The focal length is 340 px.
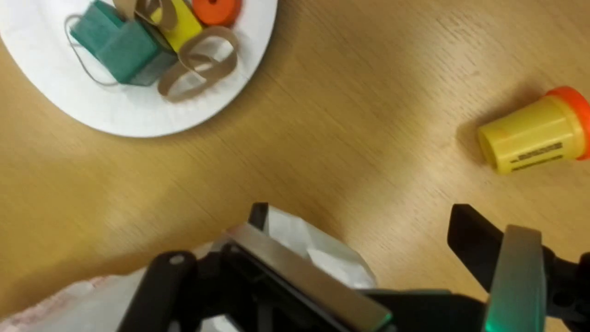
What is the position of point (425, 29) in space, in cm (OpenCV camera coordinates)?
(9.2, -9.9, 24.2)

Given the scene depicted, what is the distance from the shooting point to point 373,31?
247 millimetres

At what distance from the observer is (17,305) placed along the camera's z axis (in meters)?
0.337

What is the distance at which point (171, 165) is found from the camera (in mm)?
287

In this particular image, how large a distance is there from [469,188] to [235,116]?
191 millimetres

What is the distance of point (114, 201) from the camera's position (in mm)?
300

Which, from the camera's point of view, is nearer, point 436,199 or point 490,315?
point 490,315

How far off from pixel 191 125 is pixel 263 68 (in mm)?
71

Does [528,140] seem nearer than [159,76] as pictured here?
Yes

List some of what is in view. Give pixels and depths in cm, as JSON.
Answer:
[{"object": "pot", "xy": [535, 132], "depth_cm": 21.0}]

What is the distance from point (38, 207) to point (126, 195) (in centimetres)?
8.9

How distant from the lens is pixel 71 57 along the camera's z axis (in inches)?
10.70

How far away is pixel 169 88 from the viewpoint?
26.9 centimetres

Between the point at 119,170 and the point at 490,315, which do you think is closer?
the point at 490,315

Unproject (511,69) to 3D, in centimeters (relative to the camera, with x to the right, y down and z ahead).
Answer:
(15.2, -7.0, 24.0)

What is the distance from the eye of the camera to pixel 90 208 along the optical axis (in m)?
0.305

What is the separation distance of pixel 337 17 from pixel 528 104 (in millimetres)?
151

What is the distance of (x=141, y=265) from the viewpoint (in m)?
0.310
